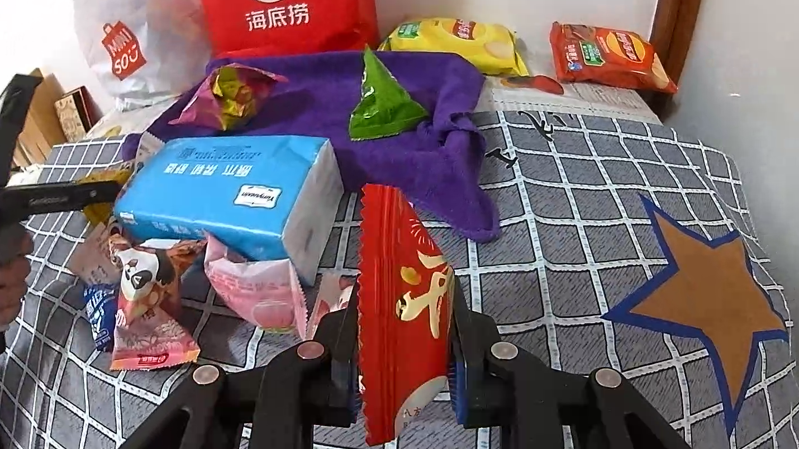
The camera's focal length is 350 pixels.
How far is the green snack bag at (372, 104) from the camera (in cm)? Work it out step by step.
Actual size ≈ 5.8 cm
Edges: (348, 126), (397, 82)
Size in the image = √((397 - 348)² + (126 - 82)²) = 66 px
Distance from the camera = focal length · actual size / size in the image = 350 · 5.8 / 66 = 30.8 cm
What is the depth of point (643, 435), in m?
0.05
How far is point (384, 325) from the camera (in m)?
0.07
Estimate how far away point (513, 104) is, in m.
0.35
